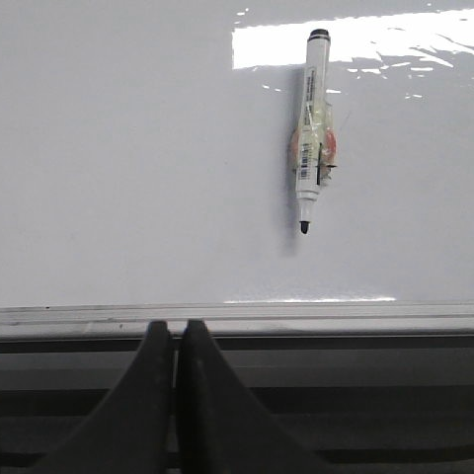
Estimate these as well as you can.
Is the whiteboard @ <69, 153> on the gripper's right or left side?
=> For the whiteboard @ <69, 153>, it's left.
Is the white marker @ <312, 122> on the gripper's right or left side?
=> For the white marker @ <312, 122>, it's right.
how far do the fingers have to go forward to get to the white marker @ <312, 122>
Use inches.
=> Looks like 8.5 inches.
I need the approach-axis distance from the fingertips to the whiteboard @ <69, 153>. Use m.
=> 0.235 metres or so.
